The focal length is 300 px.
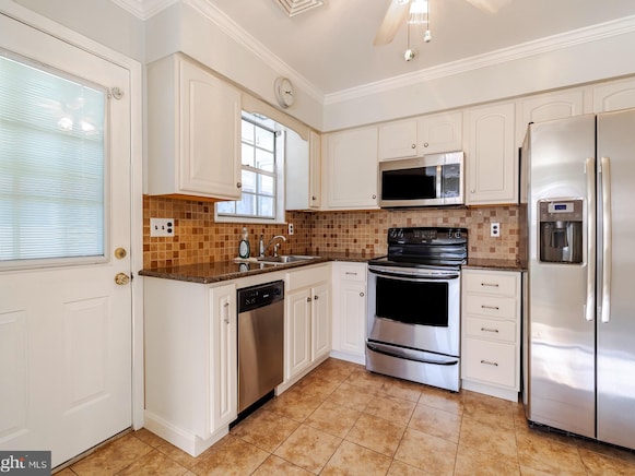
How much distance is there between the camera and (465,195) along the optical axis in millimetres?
2425

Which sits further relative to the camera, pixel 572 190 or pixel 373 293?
pixel 373 293

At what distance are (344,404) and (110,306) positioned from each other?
155 cm

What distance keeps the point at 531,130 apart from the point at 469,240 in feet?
3.75

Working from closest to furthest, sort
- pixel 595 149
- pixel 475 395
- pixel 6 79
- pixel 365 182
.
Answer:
1. pixel 6 79
2. pixel 595 149
3. pixel 475 395
4. pixel 365 182

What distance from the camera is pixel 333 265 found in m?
2.68

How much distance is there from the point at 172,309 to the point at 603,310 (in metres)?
2.27

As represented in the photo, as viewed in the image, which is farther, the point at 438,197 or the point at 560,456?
the point at 438,197

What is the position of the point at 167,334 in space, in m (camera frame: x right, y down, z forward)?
(-0.83, 0.54, 1.70)

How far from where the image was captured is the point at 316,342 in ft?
8.13

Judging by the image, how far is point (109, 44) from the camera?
1.66 metres

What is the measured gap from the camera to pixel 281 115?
253cm

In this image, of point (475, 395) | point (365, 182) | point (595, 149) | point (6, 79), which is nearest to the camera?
point (6, 79)

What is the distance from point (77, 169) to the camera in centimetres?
155

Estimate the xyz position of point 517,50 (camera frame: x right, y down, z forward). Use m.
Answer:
(1.45, -1.35, 2.16)

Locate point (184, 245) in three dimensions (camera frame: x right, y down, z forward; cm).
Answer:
(-90, 5, 207)

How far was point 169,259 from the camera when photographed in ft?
6.46

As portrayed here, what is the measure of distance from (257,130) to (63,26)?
1534 mm

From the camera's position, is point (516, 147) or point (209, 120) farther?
point (516, 147)

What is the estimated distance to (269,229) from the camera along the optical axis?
2918 millimetres

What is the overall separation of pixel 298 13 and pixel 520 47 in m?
1.60

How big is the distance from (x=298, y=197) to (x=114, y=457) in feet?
7.42

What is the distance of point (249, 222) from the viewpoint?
8.72 feet
